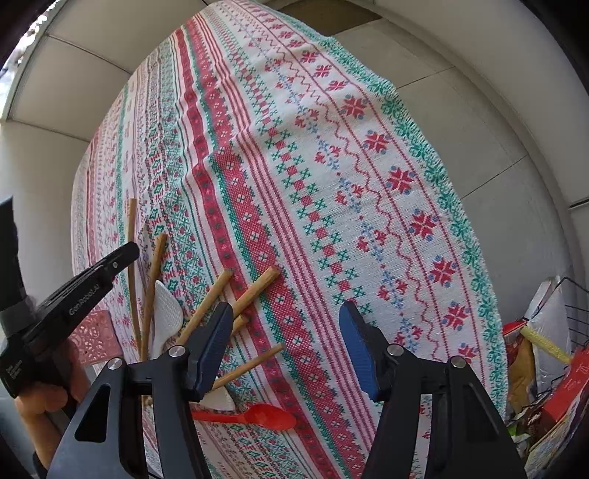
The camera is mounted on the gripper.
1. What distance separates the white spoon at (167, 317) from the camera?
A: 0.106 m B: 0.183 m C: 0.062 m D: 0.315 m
B
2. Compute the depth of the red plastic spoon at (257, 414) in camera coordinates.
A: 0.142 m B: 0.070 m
A
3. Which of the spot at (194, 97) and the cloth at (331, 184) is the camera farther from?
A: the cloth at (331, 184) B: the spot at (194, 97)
B
